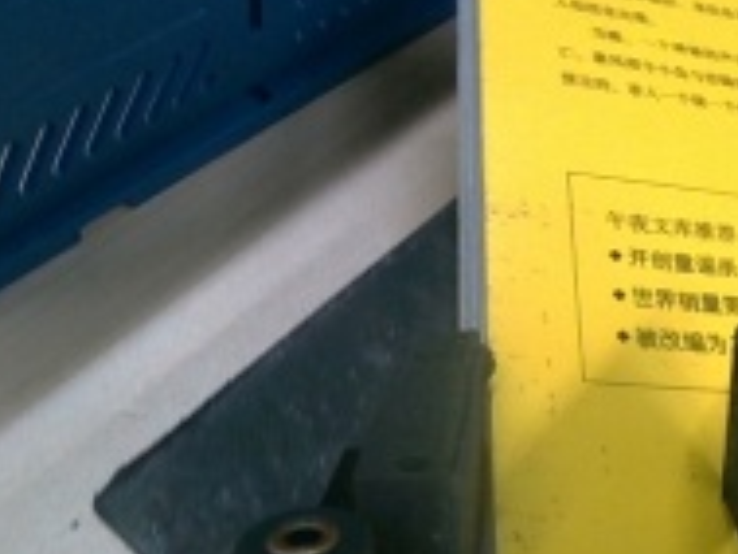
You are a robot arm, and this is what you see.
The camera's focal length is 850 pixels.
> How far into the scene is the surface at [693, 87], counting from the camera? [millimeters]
132 millimeters
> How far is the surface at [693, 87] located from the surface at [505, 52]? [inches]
1.3 inches
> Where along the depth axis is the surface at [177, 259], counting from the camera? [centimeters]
17.2 centimeters
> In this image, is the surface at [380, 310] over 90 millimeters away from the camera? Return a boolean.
True
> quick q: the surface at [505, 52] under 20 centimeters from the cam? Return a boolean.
True
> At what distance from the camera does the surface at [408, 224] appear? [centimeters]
18.3 centimeters
